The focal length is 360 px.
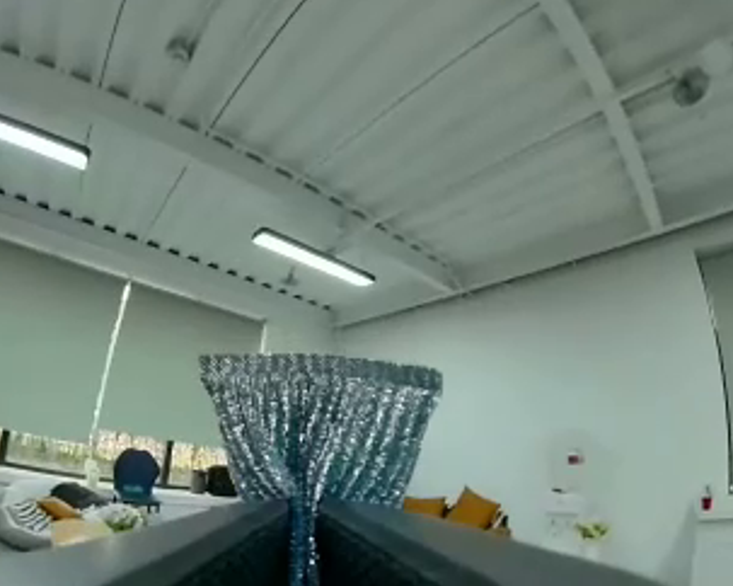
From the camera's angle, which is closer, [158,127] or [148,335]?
[158,127]

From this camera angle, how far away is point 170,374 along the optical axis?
3426 mm

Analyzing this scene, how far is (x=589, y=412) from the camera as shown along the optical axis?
250.3 cm

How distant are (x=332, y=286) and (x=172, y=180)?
2.176 m

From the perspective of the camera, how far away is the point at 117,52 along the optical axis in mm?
1433

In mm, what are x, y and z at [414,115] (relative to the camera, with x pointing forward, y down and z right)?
(1945, -980, 283)

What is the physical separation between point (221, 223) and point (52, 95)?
1.709m

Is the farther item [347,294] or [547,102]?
[347,294]

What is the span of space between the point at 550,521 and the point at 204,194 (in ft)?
11.383

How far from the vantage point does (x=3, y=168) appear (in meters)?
2.055

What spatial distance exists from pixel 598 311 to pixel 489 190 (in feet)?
4.247

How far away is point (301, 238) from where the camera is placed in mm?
3215

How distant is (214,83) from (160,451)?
340.1cm

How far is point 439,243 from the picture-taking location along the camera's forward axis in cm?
318.9

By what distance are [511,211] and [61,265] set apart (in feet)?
13.436

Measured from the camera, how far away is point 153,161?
222.9 centimetres

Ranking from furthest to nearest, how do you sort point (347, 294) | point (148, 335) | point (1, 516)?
point (347, 294) → point (148, 335) → point (1, 516)

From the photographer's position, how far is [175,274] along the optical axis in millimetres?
3514

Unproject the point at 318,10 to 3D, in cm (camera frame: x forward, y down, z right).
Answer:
(138.8, -123.8, -17.1)

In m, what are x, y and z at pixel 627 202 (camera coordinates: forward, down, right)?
(2.463, -0.683, 1.940)

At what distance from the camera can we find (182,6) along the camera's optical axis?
1289 mm

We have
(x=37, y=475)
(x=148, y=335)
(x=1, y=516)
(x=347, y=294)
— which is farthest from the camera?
(x=347, y=294)

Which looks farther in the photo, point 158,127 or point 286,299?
point 286,299
